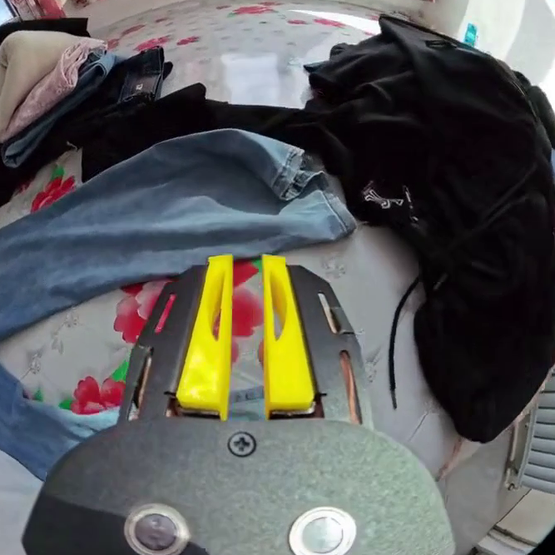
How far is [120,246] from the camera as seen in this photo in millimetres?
307

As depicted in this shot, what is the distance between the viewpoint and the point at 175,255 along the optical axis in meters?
0.31

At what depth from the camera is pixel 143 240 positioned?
1.016 feet

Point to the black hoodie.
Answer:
(473,188)

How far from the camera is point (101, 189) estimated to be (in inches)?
12.82

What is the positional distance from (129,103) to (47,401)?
1.966ft

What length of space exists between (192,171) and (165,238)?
0.13 m

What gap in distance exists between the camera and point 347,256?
327 mm

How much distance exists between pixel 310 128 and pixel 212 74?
0.39 m

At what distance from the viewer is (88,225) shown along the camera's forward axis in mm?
315

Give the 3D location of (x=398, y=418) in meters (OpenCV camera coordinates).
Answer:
(0.171, 0.189, 0.268)

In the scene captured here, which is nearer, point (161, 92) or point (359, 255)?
point (359, 255)

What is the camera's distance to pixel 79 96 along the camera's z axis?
0.901 feet

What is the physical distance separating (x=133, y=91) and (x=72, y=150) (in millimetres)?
213

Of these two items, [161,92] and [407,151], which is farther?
[161,92]

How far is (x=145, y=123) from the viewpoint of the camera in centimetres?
35.5

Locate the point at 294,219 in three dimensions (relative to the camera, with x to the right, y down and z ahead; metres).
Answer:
(0.026, -0.083, 0.331)
